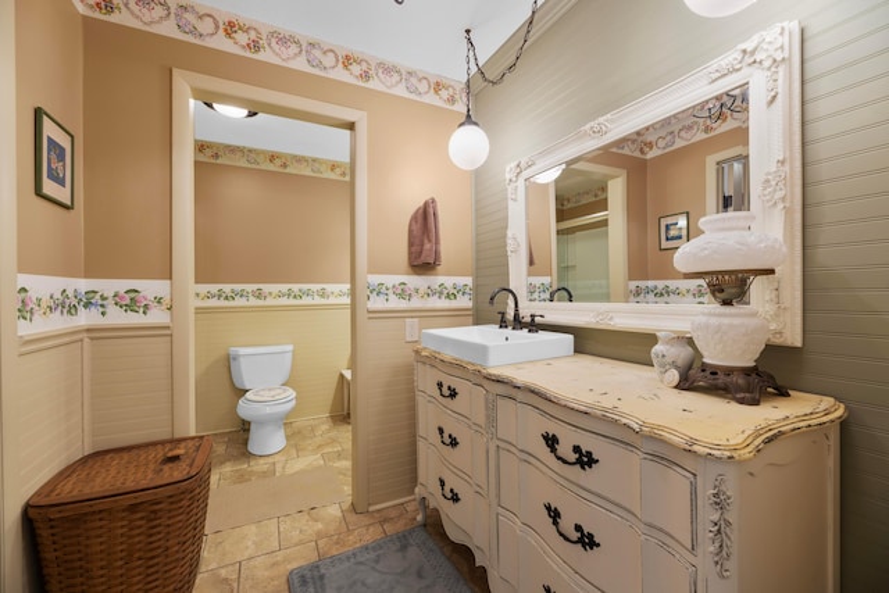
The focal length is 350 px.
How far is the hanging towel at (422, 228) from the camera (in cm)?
204.7
